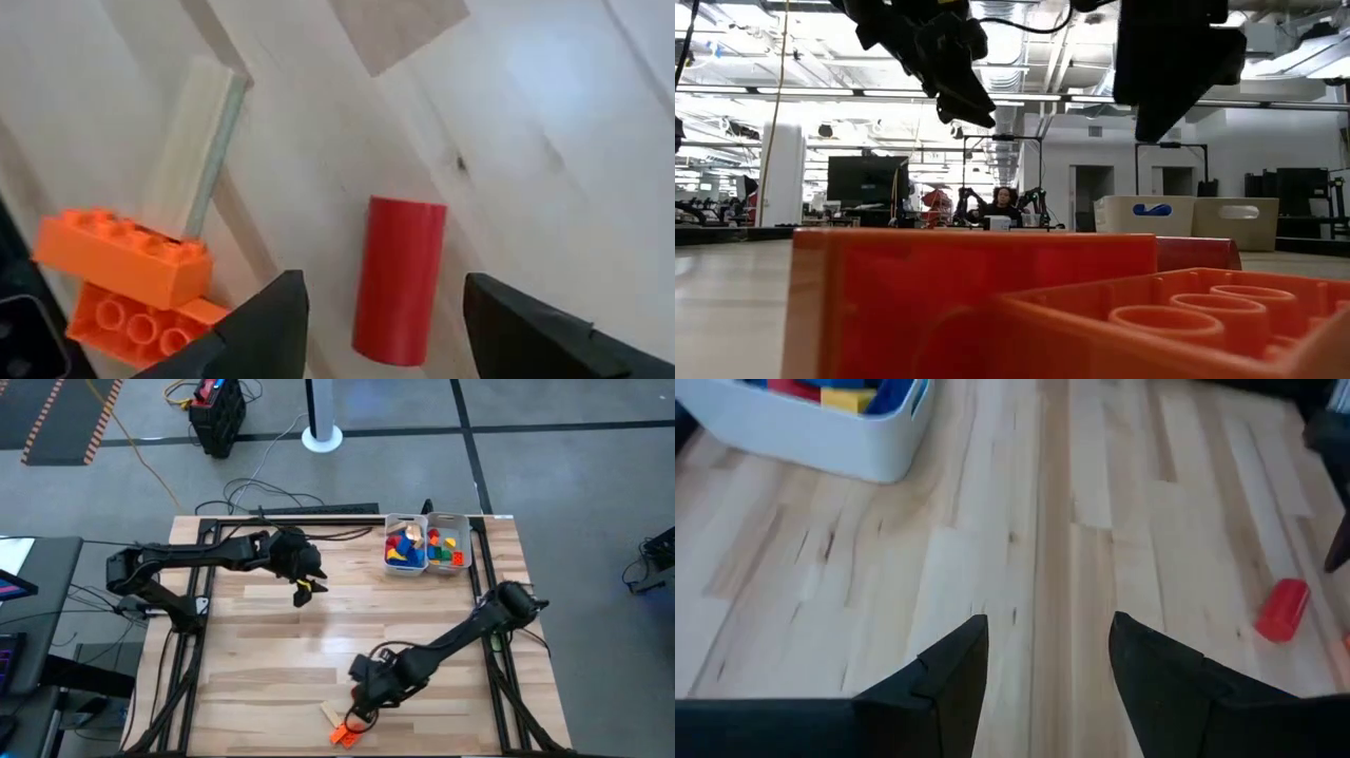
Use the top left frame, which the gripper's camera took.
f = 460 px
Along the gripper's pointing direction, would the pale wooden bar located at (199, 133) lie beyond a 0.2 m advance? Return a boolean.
false
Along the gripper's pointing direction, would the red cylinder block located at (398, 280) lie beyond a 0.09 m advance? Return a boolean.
false
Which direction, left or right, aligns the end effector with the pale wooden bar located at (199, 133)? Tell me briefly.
Left, as far as I can tell.
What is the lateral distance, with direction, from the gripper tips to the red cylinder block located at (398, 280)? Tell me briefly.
Just about 0.008 m to the right.
